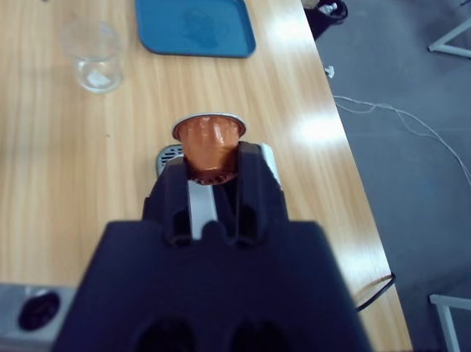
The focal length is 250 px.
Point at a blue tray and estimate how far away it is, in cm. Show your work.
Location: (182, 19)
Edges: (137, 16), (249, 22)
Span in the image = √((249 − 137)² + (22 − 16)²) = 112 px
True span ≈ 23.3 cm
Depth = focal length × true span / span in the image = 250 × 23.3 / 112 = 52.0 cm
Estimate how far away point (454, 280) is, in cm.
143.9
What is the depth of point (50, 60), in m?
0.396
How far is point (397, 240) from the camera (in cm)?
140.5
